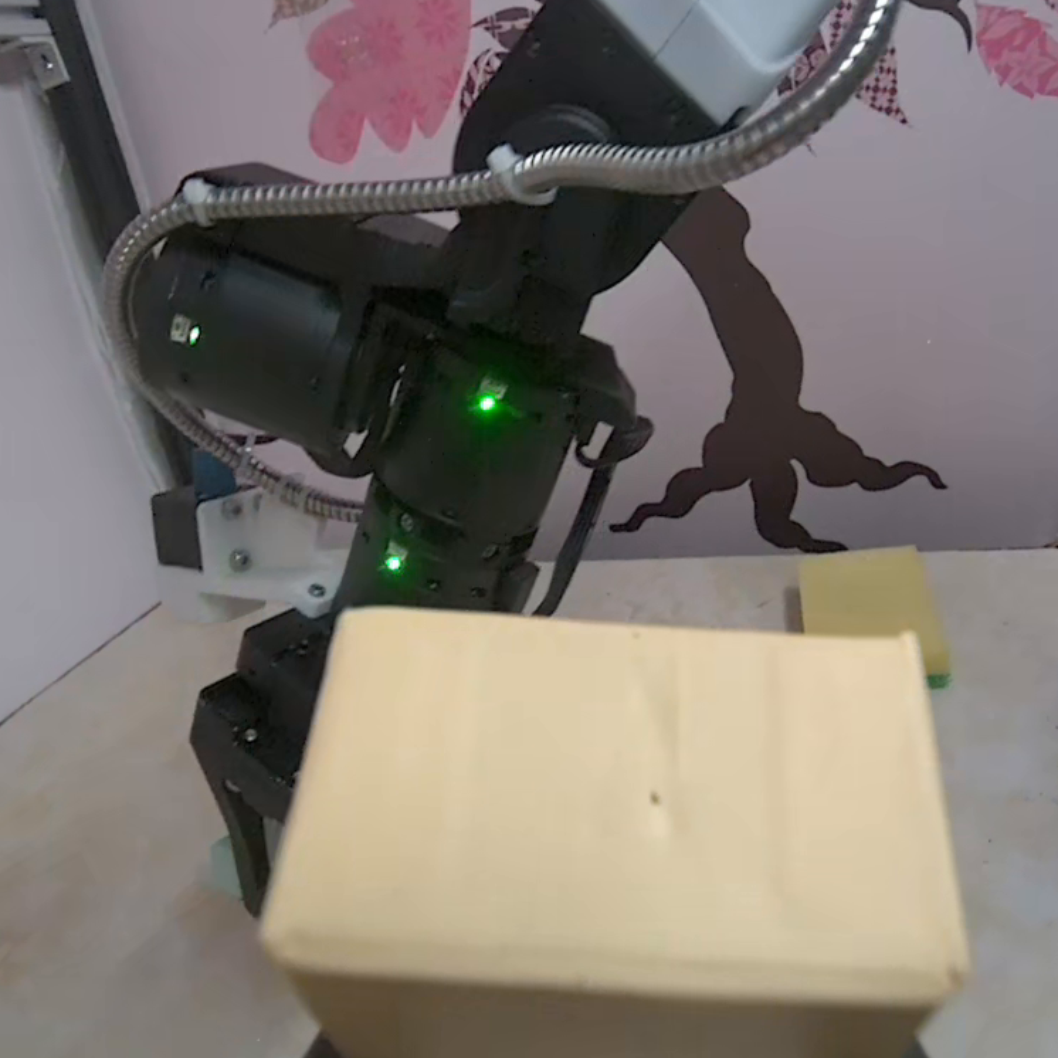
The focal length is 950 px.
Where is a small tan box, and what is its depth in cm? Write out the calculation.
Pixel: (613, 923)
Edges: (276, 868), (958, 905)
Span in pixels = √((958 − 276)² + (905 − 868)²) = 683 px
Physical span ≈ 4.8 cm
Depth = focal length × physical span / span in pixels = 950 × 4.8 / 683 = 6.7 cm
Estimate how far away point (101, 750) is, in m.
0.59
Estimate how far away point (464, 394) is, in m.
0.27
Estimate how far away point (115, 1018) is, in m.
0.39
